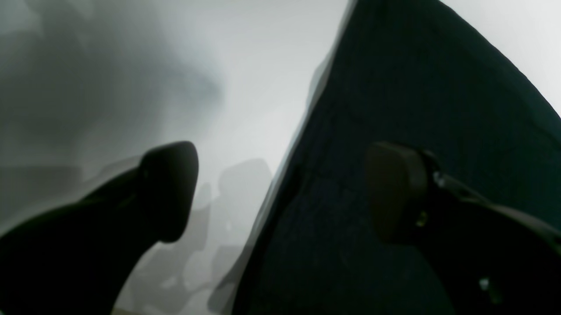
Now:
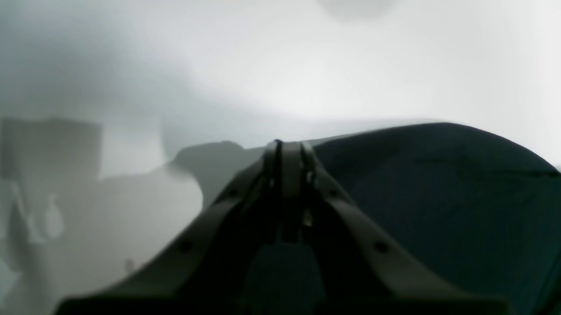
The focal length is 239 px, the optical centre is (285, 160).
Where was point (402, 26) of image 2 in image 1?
out of view
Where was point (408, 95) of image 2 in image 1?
[486, 24]
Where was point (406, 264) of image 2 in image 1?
on the gripper
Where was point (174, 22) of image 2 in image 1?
out of view
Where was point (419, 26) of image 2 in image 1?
out of view
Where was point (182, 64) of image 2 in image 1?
out of view
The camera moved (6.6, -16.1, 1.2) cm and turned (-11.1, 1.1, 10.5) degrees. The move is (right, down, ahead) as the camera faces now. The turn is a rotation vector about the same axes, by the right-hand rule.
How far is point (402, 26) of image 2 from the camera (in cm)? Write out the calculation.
Same point in image 1: out of view, so can't triangulate
Depth by eye ≈ 18.4 cm
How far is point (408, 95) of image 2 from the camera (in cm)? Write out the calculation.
Same point in image 1: (486, 24)
Lens distortion: small
Without the rotation = (486, 24) rotated by (11.1, -1.1, -10.5) degrees = (474, -85)
Disparity in y = -85 - 95 = -180 px
Pixels from centre = -85 - 160 = -245 px
Depth = (focal length * move down - pixels from centre * move ahead) / disparity = (239 * (-16.1) - (-245) * 1.2) / (-180) = (-3847.9 - (-294)) / (-180) = -3553.9 / (-180) = 19.7 cm
